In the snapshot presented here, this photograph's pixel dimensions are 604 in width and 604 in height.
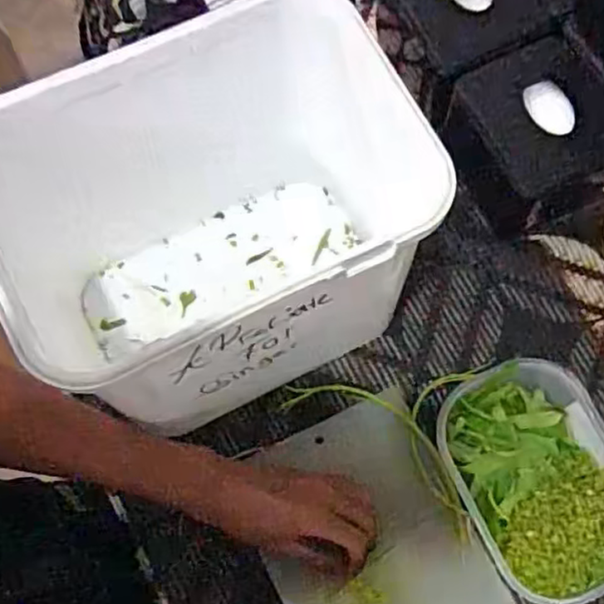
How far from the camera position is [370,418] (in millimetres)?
557

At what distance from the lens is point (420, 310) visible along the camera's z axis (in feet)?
1.988

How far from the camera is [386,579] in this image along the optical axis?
1.636 ft

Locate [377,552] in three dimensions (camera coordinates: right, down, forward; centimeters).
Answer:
(6.3, 20.5, 50.4)

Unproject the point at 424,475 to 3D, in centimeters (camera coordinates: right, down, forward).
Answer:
(10.5, 14.9, 53.2)

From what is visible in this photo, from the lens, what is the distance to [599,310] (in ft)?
1.990

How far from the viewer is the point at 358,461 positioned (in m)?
0.543

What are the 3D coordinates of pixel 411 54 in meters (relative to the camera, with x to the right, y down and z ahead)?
(0.115, -0.237, 0.719)

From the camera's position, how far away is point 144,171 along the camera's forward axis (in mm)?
565

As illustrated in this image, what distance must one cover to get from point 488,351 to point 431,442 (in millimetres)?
106

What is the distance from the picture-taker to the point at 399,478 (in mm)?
534

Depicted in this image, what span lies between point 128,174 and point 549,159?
1.212 ft

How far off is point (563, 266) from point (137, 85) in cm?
39.5

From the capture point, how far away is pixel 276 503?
480 millimetres

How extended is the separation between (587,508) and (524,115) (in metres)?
0.350

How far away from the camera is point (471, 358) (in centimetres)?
58.7
